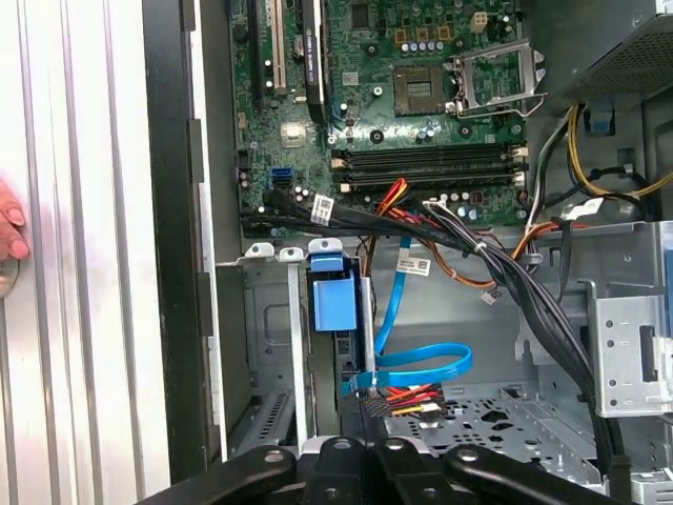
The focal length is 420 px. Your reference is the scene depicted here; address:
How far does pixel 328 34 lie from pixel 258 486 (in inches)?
13.01

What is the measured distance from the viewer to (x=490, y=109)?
13.72 inches

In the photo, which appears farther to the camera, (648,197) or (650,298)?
(648,197)

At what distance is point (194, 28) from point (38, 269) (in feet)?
0.971

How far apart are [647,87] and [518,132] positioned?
0.304ft

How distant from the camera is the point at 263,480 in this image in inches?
3.88

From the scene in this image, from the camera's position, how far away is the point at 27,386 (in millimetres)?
382

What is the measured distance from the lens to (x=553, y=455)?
25.4 cm

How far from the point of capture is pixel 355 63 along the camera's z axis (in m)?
0.356

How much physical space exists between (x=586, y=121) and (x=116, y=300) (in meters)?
0.448

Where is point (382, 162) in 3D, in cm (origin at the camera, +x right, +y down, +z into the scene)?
(4.0, -7.9, 34.8)

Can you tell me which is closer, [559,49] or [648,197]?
[559,49]

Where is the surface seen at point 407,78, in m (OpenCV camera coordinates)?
(0.063, -0.152, 0.354)

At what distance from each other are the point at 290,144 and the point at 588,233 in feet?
0.765

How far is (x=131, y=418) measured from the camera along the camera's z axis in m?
0.380

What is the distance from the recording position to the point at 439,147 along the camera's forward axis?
348 mm

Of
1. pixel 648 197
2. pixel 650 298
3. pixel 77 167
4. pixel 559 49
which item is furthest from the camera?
pixel 77 167

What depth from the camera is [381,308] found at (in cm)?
37.3

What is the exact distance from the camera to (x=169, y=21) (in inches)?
7.91

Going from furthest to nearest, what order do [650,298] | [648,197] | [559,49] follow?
[648,197] > [559,49] > [650,298]

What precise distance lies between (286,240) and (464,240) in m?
0.152

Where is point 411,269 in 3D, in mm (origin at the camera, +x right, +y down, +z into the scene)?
(58, 10, 315)

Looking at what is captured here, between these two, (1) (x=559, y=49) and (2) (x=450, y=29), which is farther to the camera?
(2) (x=450, y=29)
